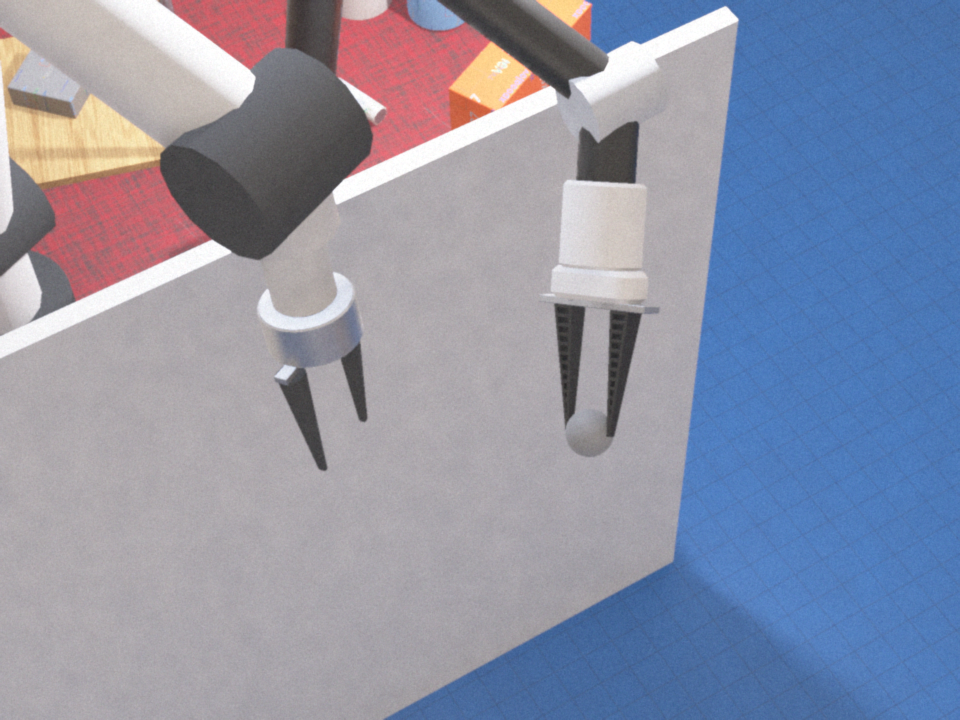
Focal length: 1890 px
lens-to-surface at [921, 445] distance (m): 2.67
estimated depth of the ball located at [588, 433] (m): 1.53
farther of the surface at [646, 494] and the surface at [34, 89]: surface at [646, 494]
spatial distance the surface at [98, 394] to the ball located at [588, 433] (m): 0.43
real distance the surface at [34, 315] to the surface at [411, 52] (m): 0.53
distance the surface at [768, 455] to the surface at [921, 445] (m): 0.22
